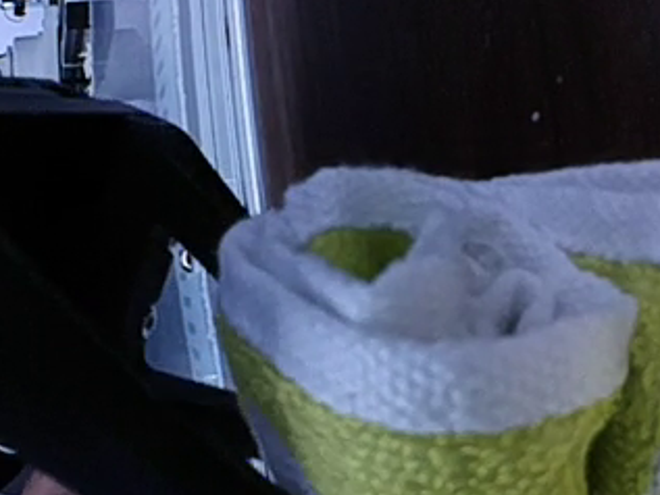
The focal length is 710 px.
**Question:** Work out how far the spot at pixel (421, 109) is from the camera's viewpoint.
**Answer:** 11.1 centimetres from the camera.

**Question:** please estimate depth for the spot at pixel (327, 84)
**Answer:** Estimated at 14.5 centimetres.

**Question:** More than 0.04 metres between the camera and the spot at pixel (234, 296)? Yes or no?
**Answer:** Yes.

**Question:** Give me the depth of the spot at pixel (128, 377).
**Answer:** That's 6.6 centimetres.

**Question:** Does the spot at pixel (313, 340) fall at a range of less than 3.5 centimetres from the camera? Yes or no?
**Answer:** No.

